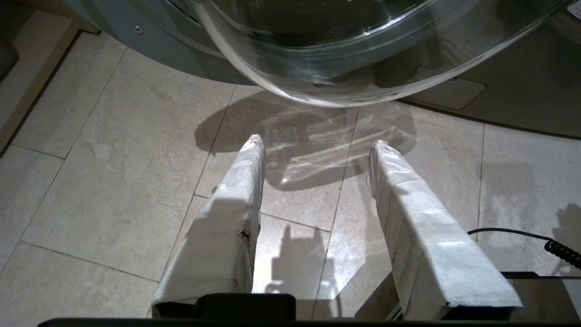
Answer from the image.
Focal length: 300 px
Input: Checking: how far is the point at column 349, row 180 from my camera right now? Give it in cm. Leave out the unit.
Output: 71
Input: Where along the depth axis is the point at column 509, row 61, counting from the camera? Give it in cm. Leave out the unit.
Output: 57
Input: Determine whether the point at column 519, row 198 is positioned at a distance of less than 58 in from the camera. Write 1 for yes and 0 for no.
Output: 1
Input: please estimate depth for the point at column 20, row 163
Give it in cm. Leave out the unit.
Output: 71
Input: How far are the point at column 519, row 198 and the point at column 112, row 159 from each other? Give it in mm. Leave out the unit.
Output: 991
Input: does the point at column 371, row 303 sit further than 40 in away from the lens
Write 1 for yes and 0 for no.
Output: 0
